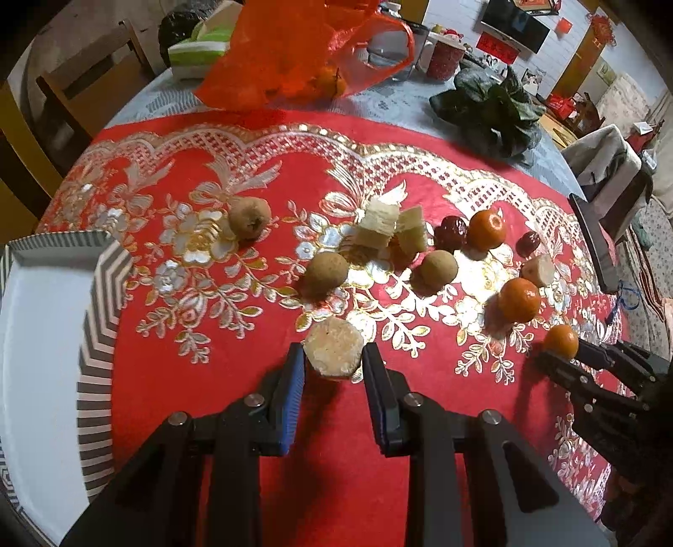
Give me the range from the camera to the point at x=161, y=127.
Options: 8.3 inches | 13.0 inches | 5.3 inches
8.3 inches
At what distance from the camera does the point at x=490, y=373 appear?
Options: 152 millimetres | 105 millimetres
152 millimetres
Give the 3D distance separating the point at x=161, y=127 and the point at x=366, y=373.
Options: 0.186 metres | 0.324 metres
0.324 metres
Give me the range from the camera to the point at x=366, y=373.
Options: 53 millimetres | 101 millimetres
101 millimetres
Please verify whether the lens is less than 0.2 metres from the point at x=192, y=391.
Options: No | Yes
Yes
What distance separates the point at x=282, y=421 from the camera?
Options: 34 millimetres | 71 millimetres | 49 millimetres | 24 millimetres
71 millimetres
